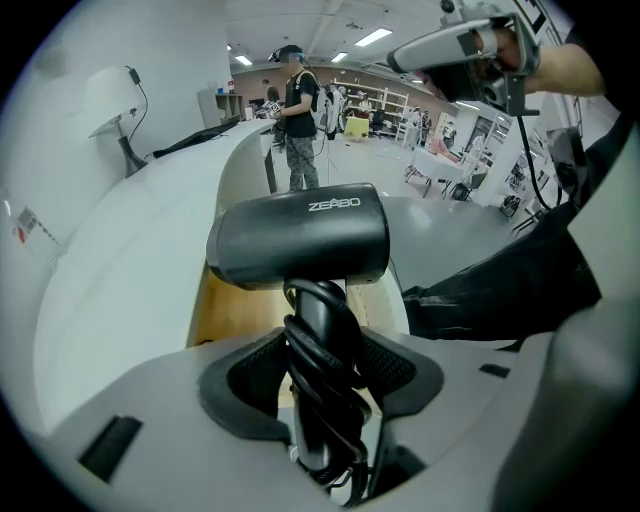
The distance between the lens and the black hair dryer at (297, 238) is 96 millimetres.
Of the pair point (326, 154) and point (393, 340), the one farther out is point (326, 154).
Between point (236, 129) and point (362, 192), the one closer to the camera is point (362, 192).
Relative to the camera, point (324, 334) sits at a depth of 94 millimetres.
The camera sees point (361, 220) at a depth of 94 millimetres.
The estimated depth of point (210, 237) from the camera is 106 millimetres.
